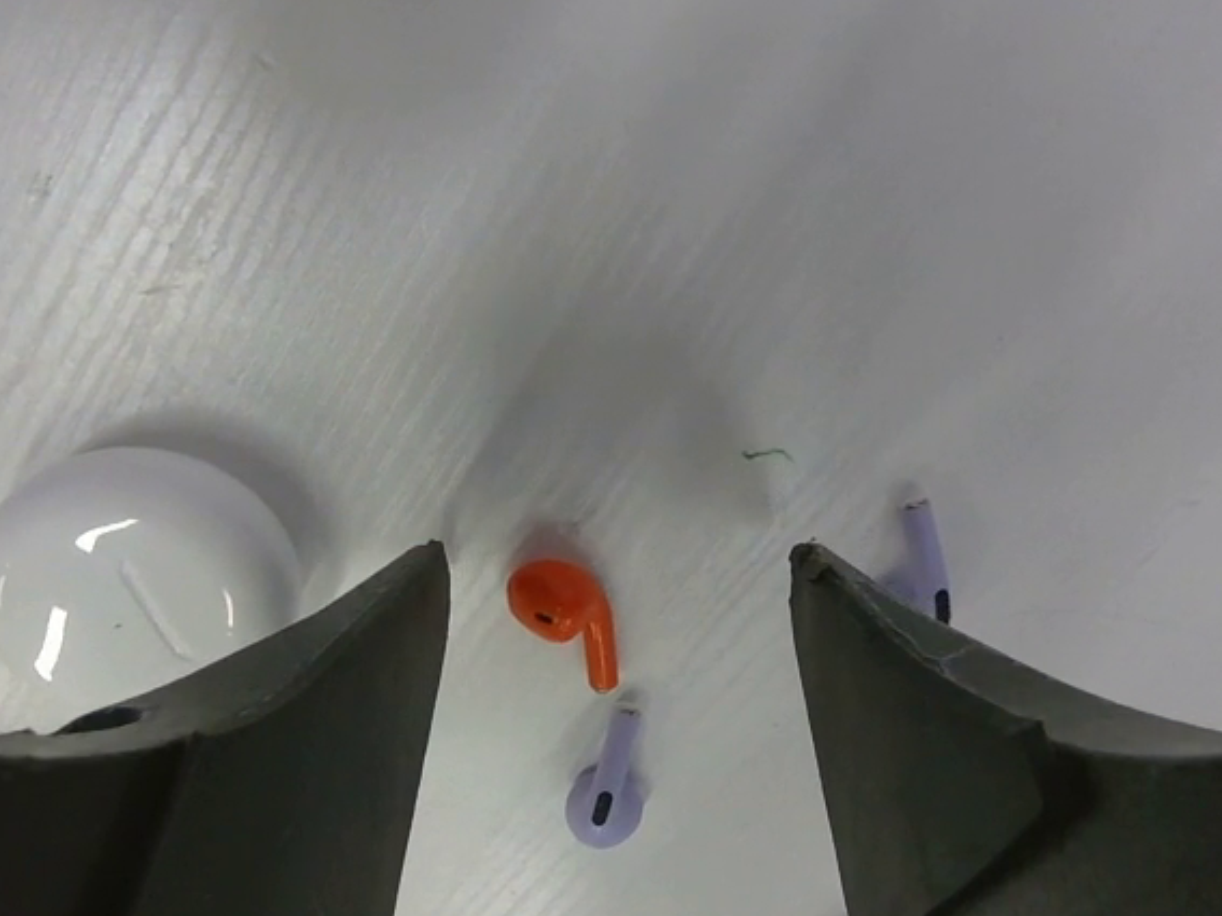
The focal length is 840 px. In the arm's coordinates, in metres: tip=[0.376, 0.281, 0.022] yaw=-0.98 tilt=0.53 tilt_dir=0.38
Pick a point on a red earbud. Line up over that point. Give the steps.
Red earbud: at (561, 611)
Spot straight below the gripper: (613, 538)
Gap right in the image ≈ -0.010 m
Gap up in the image ≈ -0.010 m
Image right, in the arm's axes = (cos(yaw), sin(yaw)) = (cos(-0.98), sin(-0.98)) = (0.557, -0.830)
Image up, in the arm's axes = (-sin(yaw), cos(yaw)) = (0.830, 0.557)
Move = gap right × image right + gap up × image up = -0.010 × (0.557, -0.830) + (-0.010) × (0.830, 0.557) = (-0.014, 0.003) m
Target = tip + move = (0.376, 0.281) + (-0.014, 0.003) = (0.362, 0.284) m
Distance to move = √((-0.014)² + 0.003²) = 0.014 m
Lined up before the move (within 0.02 m)? 0.014 < 0.02, so yes
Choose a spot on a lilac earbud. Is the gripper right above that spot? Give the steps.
Lilac earbud: at (604, 798)
Spot straight below the gripper: (613, 538)
Gap right in the image ≈ -0.003 m
Gap up in the image ≈ -0.053 m
Image right, in the arm's axes = (cos(yaw), sin(yaw)) = (cos(-0.98), sin(-0.98)) = (0.557, -0.830)
Image up, in the arm's axes = (-sin(yaw), cos(yaw)) = (0.830, 0.557)
Move = gap right × image right + gap up × image up = -0.003 × (0.557, -0.830) + (-0.053) × (0.830, 0.557) = (-0.046, -0.027) m
Target = tip + move = (0.376, 0.281) + (-0.046, -0.027) = (0.330, 0.254) m
Distance to move = √((-0.046)² + (-0.027)²) = 0.053 m
Lined up (within 0.02 m)? 0.053 ≥ 0.02, so no
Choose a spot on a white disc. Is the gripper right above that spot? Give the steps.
White disc: at (134, 572)
Spot straight below the gripper: (613, 538)
Gap right in the image ≈ -0.077 m
Gap up in the image ≈ 0.007 m (as if seen from straight overhead; perspective puts the point's pixel below the landing spot)
Image right, in the arm's axes = (cos(yaw), sin(yaw)) = (cos(-0.98), sin(-0.98)) = (0.557, -0.830)
Image up, in the arm's axes = (-sin(yaw), cos(yaw)) = (0.830, 0.557)
Move = gap right × image right + gap up × image up = -0.077 × (0.557, -0.830) + 0.007 × (0.830, 0.557) = (-0.037, 0.068) m
Target = tip + move = (0.376, 0.281) + (-0.037, 0.068) = (0.339, 0.349) m
Distance to move = √((-0.037)² + 0.068²) = 0.077 m
Lined up (within 0.02 m)? 0.077 ≥ 0.02, so no
